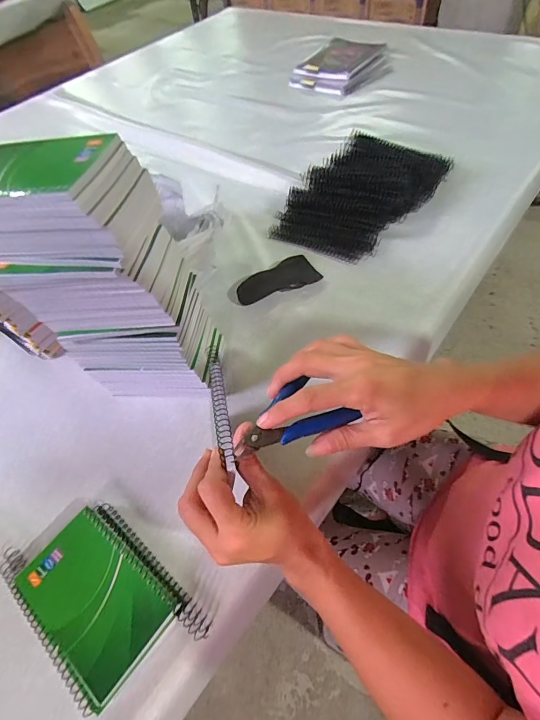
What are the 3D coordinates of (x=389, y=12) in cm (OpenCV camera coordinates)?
(49.0, -142.8, 151.3)

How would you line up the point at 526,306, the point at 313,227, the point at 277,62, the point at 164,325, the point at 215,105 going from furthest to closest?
the point at 526,306, the point at 277,62, the point at 215,105, the point at 313,227, the point at 164,325

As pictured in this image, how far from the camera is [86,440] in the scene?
420 mm

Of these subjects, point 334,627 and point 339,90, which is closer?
point 334,627

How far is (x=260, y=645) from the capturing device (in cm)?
92.3

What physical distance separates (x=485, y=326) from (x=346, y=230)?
3.515 feet

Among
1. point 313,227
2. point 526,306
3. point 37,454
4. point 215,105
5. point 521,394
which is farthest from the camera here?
point 526,306

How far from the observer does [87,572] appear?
1.064 feet

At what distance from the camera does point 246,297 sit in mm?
510

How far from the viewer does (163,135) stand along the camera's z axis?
77.9 cm

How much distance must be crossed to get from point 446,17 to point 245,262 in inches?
75.43

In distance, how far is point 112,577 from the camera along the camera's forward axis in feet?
1.053

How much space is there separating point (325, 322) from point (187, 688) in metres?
0.391

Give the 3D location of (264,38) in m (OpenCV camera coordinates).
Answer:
(-0.016, -0.937, 1.073)

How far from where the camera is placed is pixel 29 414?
439 millimetres

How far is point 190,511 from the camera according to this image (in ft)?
0.861

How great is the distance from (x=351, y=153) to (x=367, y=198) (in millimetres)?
129

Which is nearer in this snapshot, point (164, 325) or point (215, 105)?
point (164, 325)

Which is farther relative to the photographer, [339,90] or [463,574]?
[339,90]

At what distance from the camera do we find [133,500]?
0.379 meters

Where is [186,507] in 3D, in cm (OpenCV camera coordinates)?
(-6.0, 10.6, 26.4)

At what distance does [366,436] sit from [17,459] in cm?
38.1

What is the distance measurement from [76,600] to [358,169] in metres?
0.642
